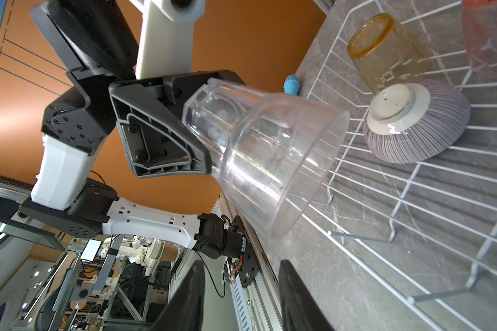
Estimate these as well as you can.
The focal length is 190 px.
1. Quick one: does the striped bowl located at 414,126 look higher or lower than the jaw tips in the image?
The striped bowl located at 414,126 is higher in the image.
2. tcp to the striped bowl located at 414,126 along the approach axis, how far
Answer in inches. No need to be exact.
Looks like 6 in.
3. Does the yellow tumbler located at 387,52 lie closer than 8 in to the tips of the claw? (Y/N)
N
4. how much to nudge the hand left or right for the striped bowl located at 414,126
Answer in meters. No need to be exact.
My estimate is 0.20 m right.
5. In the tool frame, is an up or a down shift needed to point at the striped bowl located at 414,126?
Shift up.
